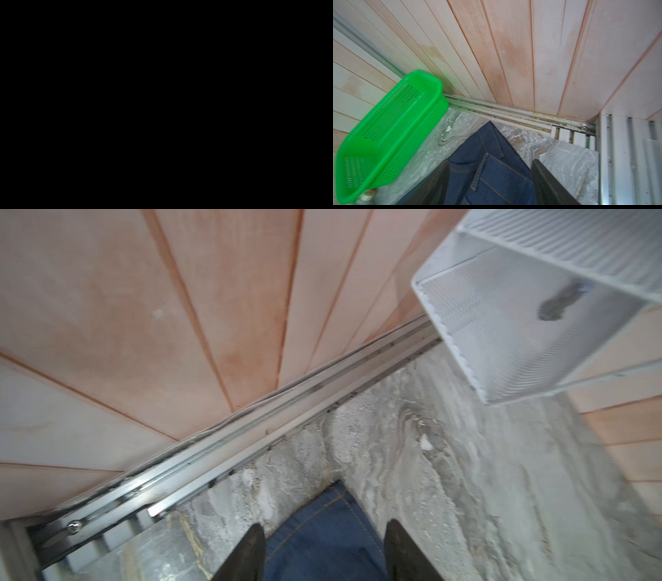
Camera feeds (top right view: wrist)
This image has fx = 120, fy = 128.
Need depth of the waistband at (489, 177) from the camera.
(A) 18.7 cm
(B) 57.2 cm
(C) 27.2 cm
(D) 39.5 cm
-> (C) 27.2 cm
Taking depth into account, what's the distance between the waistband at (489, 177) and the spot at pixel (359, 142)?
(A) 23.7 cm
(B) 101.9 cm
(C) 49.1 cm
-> (C) 49.1 cm
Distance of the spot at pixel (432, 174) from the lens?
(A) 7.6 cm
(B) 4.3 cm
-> (A) 7.6 cm
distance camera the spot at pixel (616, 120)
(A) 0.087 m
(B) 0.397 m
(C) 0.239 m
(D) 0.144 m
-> (C) 0.239 m
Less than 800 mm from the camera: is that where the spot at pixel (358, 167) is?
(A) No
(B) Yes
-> (B) Yes
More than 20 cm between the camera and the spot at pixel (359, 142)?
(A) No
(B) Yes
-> (B) Yes
